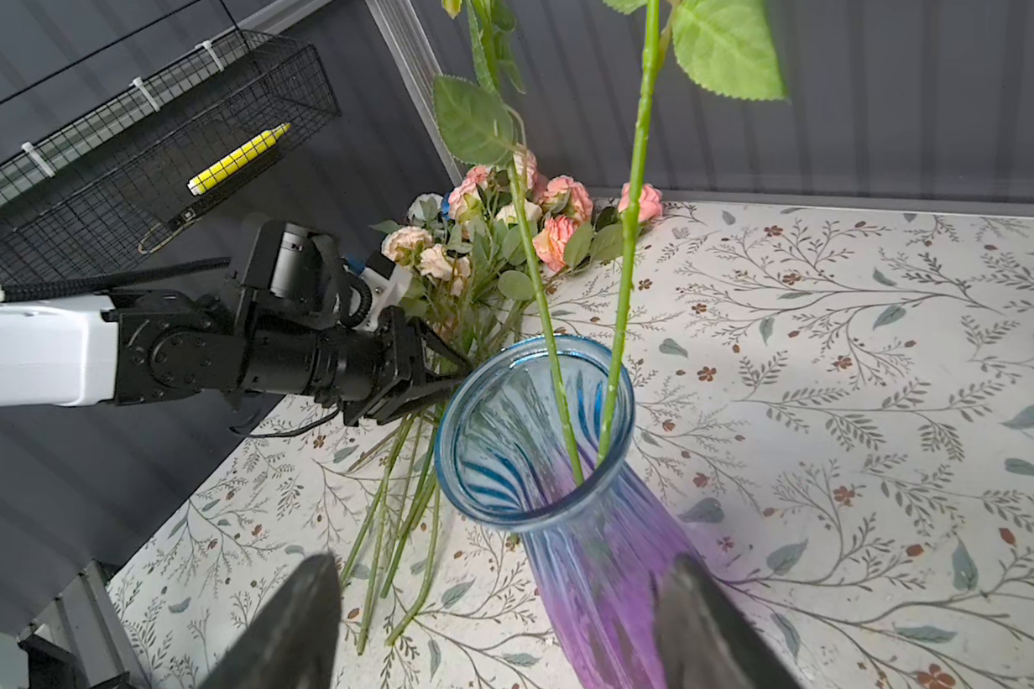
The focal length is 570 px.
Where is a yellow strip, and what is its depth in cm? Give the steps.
Pixel: (202, 184)
Edges: (190, 191), (290, 124)
Size in the image = sqrt((290 - 190)**2 + (191 - 124)**2) = 120 px
Actual size ~ 12.3 cm
Depth = focal length * actual size / size in the image = 570 * 12.3 / 120 = 58.4 cm
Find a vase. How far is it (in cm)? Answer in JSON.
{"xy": [605, 540], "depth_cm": 27.2}
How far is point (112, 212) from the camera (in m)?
0.635
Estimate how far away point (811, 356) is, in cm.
48.4
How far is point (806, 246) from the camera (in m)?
0.576
